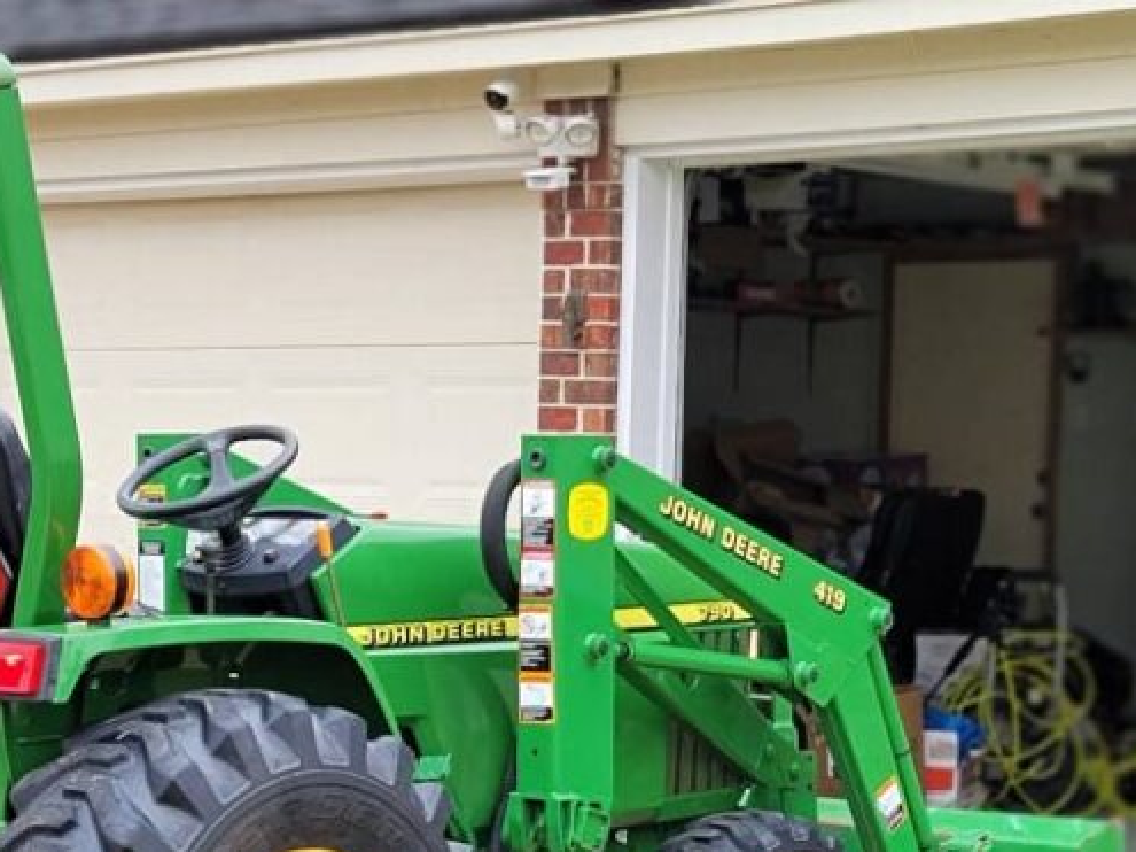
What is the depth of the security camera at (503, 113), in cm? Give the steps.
Edge pixels: (500, 80), (504, 137)
Physical span ≈ 19.1 cm
Span in the image = √((504 − 500)² + (137 − 80)²) = 57 px
Focal length ≈ 2610 px
Distance from the camera = focal length × physical span / span in the image = 2610 × 19.1 / 57 = 874.6 cm
